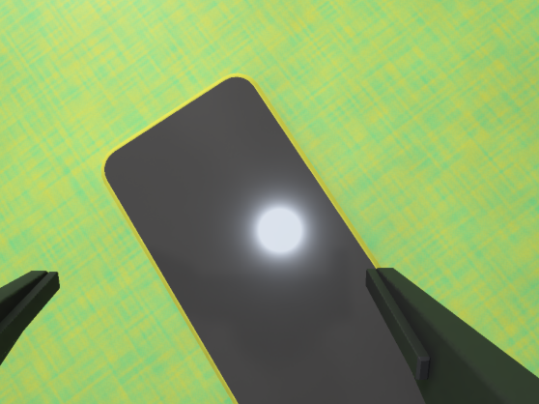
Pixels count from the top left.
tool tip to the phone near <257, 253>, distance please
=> about 42 mm
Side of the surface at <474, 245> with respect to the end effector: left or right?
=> right
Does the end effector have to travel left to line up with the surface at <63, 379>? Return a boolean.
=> true
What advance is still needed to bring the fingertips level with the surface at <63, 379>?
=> about 34 mm
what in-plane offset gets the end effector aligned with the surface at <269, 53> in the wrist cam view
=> right by 18 mm; up by 59 mm
